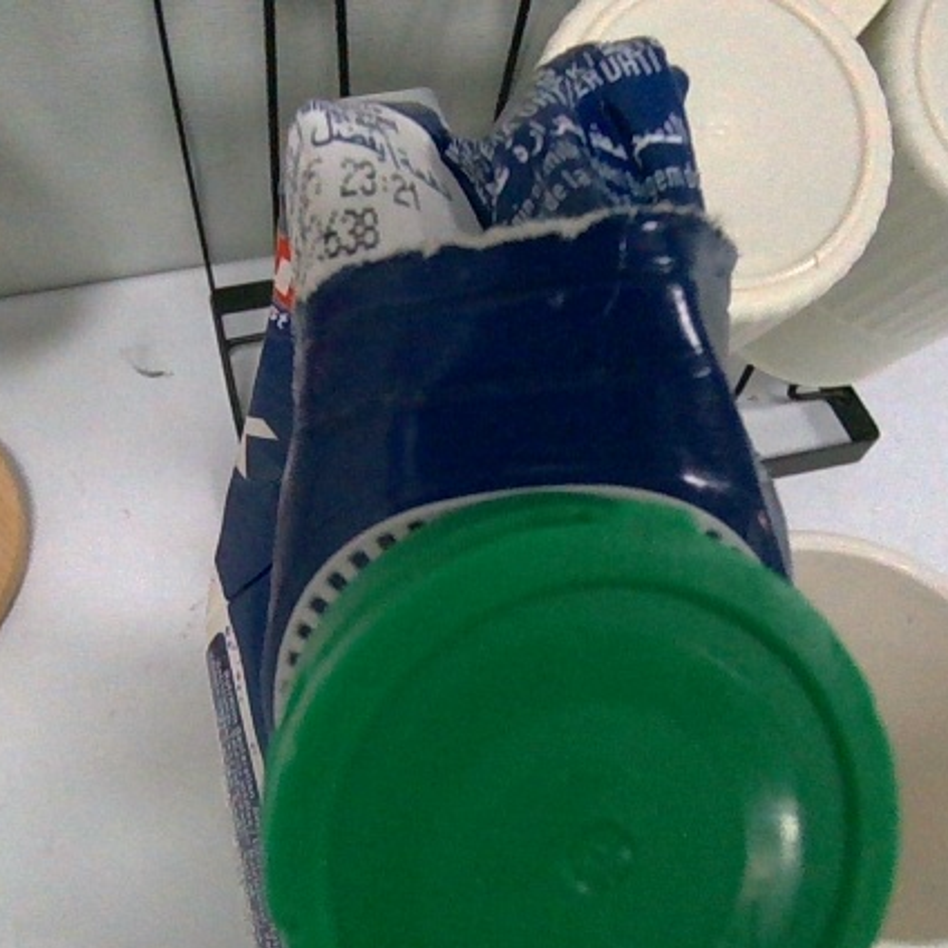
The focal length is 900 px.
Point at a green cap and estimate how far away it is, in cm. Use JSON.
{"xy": [582, 810], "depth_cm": 5.8}
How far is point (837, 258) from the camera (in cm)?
17.2
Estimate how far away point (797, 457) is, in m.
0.323
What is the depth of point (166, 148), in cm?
29.9
